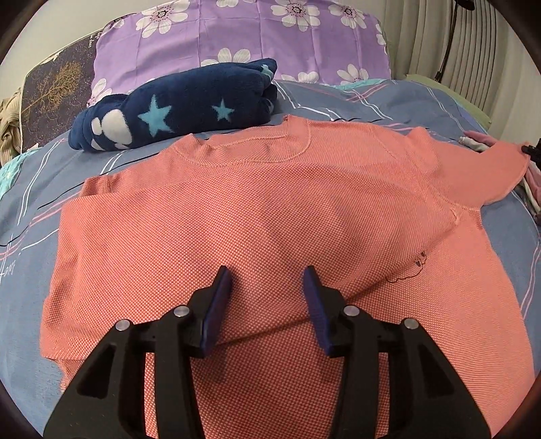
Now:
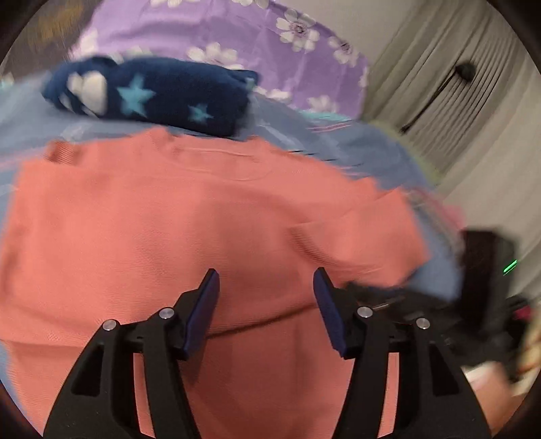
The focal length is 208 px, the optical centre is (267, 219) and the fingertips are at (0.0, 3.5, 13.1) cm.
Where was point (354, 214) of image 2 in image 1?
[413, 167]
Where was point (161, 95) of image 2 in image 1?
[178, 106]
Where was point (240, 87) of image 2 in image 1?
[251, 73]
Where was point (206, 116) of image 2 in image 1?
[228, 111]
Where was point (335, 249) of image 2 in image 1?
[402, 210]
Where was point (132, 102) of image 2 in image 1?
[155, 123]
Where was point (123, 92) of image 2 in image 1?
[144, 117]
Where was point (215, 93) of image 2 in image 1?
[226, 86]
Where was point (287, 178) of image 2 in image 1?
[331, 146]
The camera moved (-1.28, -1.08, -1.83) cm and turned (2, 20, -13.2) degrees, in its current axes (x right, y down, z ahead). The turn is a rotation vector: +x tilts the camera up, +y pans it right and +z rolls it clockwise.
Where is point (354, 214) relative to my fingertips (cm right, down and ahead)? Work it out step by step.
Same point in image 1: (413, 167)
Lens distortion: too large to triangulate
Depth ~ 23.4 cm
Right of the camera ~ 10.4 cm
Down from the camera ~ -0.6 cm
Offset = (right, down, depth) - fingertips = (10.4, -0.6, 23.4) - (0.0, 3.5, 13.1) = (10.4, -4.1, 10.3) cm
Would the fingertips close on that exact spot? no
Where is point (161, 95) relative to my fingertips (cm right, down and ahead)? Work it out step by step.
Same point in image 1: (178, 106)
Lens distortion: too large to triangulate
Depth ~ 17.8 cm
Right of the camera ~ -11.9 cm
Down from the camera ~ -13.8 cm
Offset = (right, down, depth) - fingertips = (-11.9, -13.8, 17.8) - (0.0, 3.5, 13.1) = (-11.9, -17.3, 4.7) cm
Would the fingertips close on that exact spot? no
